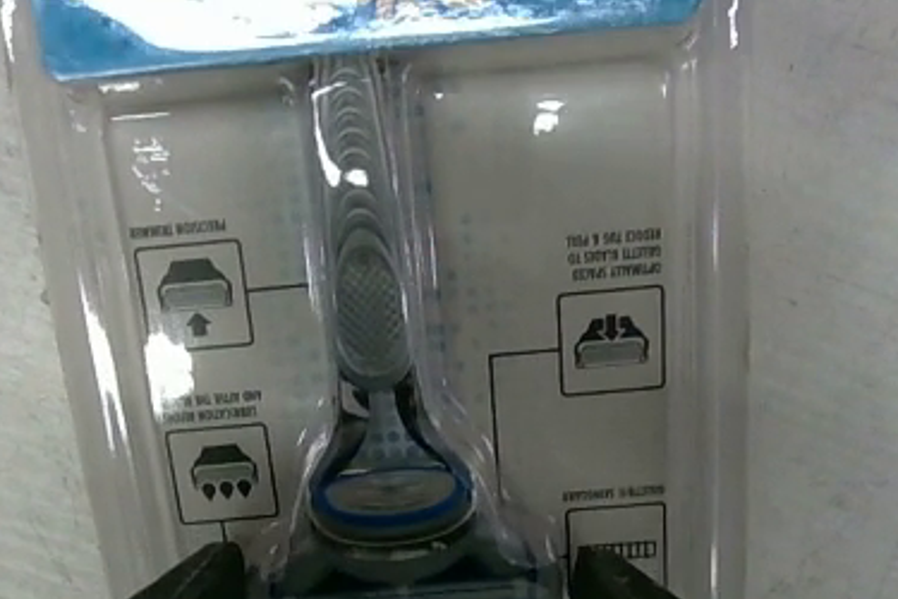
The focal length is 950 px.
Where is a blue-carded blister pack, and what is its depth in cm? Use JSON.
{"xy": [384, 132], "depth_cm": 13.3}
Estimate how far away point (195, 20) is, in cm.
11.9
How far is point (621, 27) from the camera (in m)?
0.12
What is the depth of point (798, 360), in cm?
14.7
